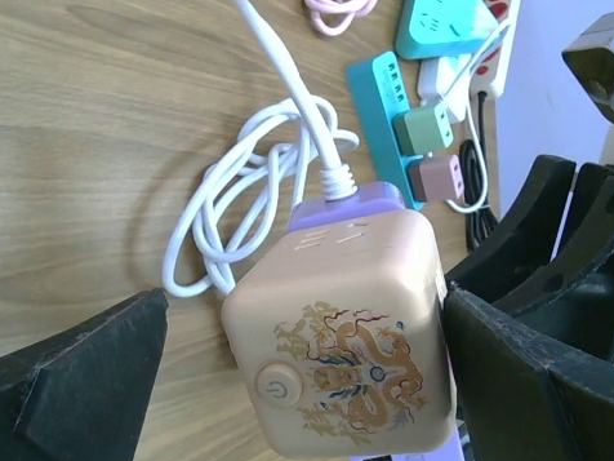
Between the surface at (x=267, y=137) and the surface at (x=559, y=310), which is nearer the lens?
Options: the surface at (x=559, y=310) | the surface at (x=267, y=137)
the surface at (x=559, y=310)
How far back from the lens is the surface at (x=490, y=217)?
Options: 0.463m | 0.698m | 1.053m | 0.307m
0.698m
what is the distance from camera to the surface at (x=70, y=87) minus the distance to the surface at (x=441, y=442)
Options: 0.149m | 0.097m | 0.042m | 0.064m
0.149m
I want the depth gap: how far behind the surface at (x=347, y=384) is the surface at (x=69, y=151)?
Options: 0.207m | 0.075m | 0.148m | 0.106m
0.148m
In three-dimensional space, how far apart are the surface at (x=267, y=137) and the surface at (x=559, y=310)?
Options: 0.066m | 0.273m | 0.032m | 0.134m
0.273m
